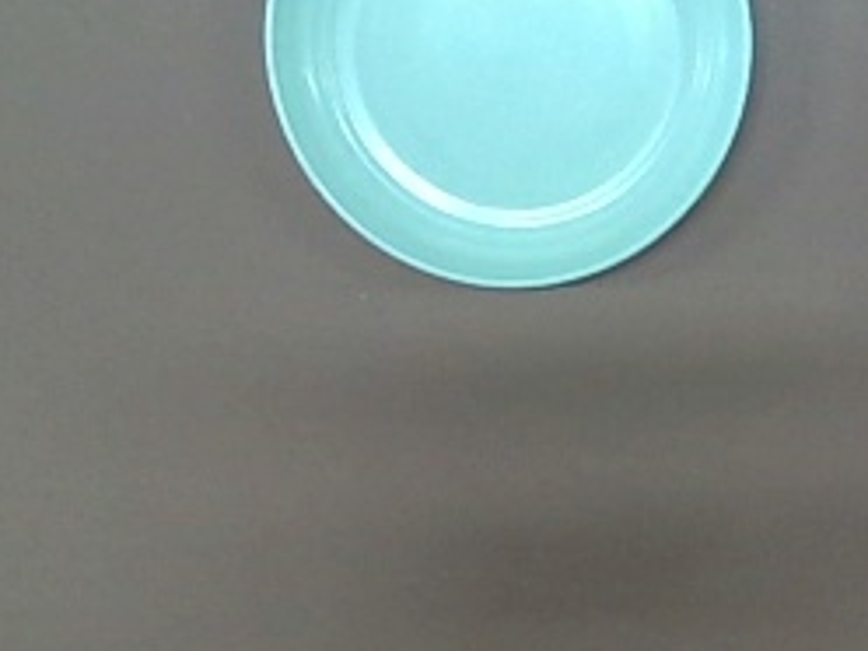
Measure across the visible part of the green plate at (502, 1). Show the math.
True size ≈ 19.7 cm
Opposite edges: (267, 38), (750, 38)
Apparent size = 750 - 267 = 483 px
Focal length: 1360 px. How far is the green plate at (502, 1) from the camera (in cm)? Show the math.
Distance from the camera = focal length * true size / apparent size = 1360 * 19.7 / 483 = 55.5 cm
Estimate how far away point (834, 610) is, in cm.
61.1
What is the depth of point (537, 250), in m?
0.57
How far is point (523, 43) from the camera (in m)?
0.56
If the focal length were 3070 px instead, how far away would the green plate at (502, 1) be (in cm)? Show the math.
Distance from the camera = focal length * true size / apparent size = 3070 * 19.7 / 483 = 125.2 cm
